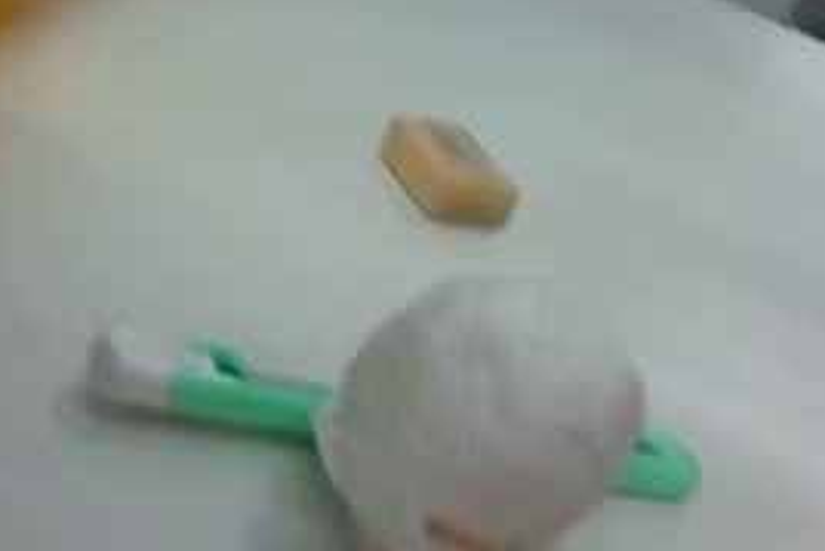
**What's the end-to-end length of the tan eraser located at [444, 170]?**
Measured along its longest side, the tan eraser located at [444, 170] is about 3.7 cm.

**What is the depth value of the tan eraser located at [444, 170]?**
From where the picture was taken, the tan eraser located at [444, 170] is about 44.7 cm away.

